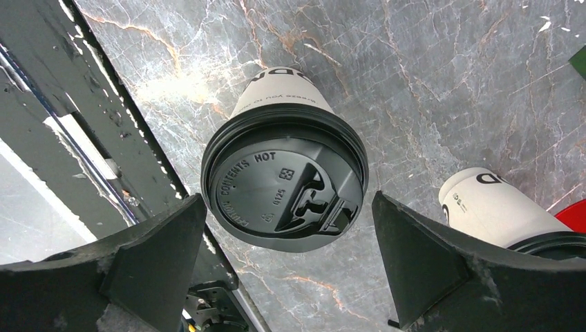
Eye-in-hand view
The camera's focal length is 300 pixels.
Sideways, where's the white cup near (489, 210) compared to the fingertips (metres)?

Right by 0.17 metres

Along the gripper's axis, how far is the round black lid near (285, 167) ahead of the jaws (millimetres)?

7 millimetres

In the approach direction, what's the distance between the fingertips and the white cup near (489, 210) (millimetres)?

50 millimetres

